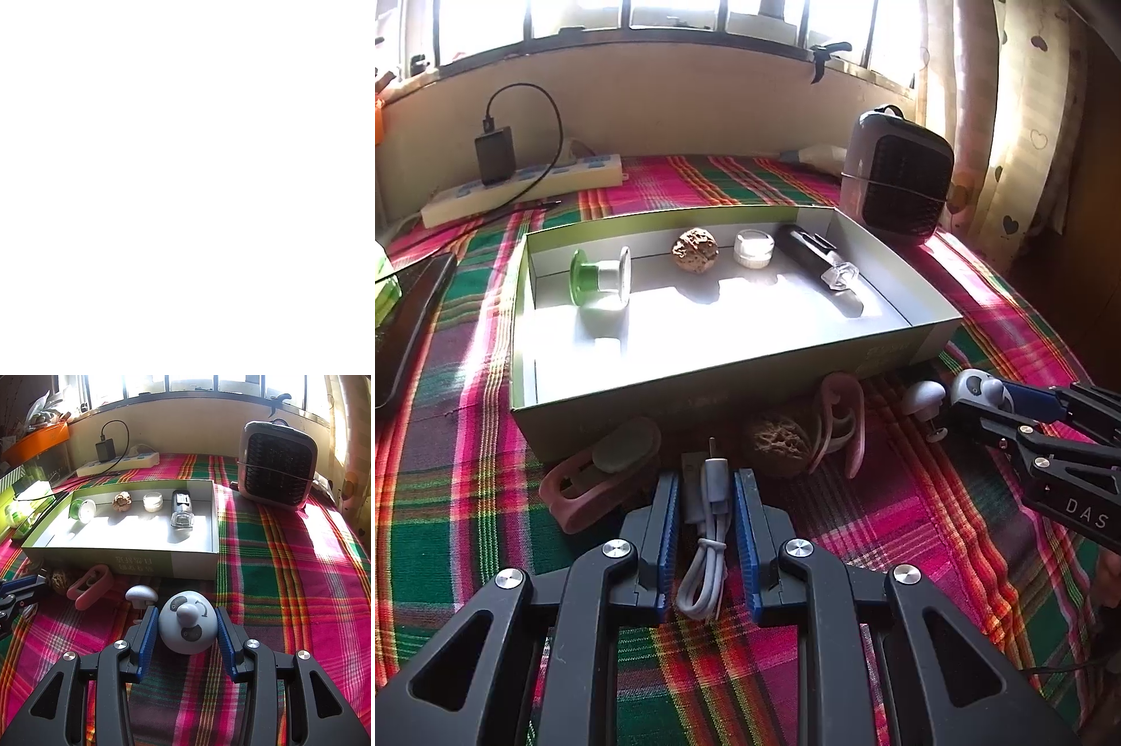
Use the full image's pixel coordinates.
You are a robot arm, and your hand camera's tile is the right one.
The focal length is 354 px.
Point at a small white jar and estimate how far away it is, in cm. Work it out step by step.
Position in the image: (753, 249)
Edge pixels: (733, 245), (772, 253)
Size in the image = √((772 − 733)² + (253 − 245)²) = 40 px
Real size ≈ 2.7 cm
Distance from the camera = focal length × real size / size in the image = 354 × 2.7 / 40 = 23.9 cm
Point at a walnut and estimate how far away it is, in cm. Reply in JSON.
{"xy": [695, 250], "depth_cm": 20.6}
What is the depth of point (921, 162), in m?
0.232
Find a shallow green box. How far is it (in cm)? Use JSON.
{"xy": [734, 395], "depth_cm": 14.0}
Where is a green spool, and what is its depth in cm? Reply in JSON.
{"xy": [598, 280], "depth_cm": 18.1}
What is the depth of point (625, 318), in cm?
19.1
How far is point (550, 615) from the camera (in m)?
0.061
